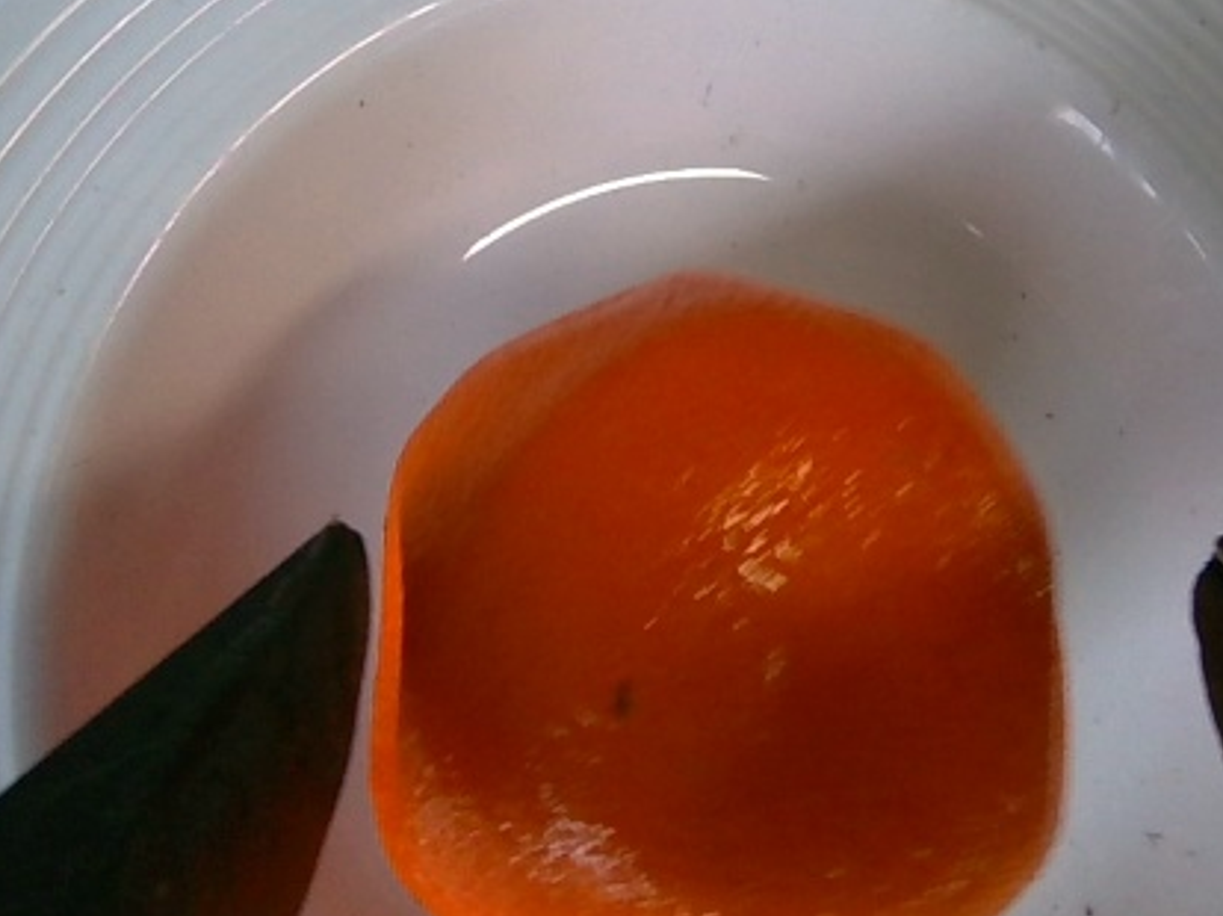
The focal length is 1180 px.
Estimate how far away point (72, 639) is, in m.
0.119
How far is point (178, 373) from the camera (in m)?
0.131
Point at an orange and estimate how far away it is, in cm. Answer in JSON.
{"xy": [716, 698], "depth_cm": 9.6}
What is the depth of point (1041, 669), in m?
0.103
